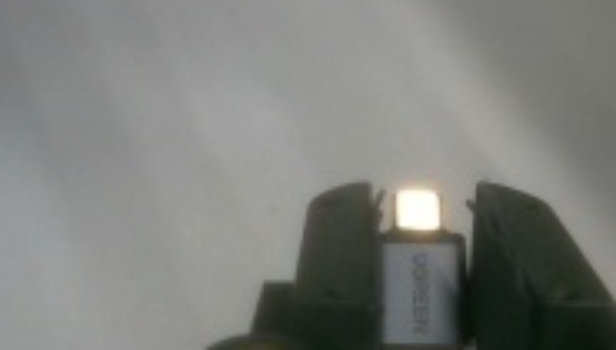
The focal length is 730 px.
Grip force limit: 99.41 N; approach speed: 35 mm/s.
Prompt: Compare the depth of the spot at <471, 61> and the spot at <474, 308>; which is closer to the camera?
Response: spot at <474, 308>

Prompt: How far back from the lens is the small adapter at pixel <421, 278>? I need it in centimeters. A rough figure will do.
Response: 9

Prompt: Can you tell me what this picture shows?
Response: Two dark gripper fingers are on either side of a small dark and grey device marked UGREEN with a bright, pale tip, against a blurry grey background.

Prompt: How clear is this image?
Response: It's rather soft and hazy, with a blurry grey background.

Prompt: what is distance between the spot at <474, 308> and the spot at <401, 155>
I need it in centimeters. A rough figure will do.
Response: 12

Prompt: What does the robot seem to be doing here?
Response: It seems to be gripping or holding a small connector-like device.

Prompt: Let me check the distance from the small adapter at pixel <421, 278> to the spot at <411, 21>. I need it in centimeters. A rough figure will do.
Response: 16

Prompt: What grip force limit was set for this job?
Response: 99.41 N

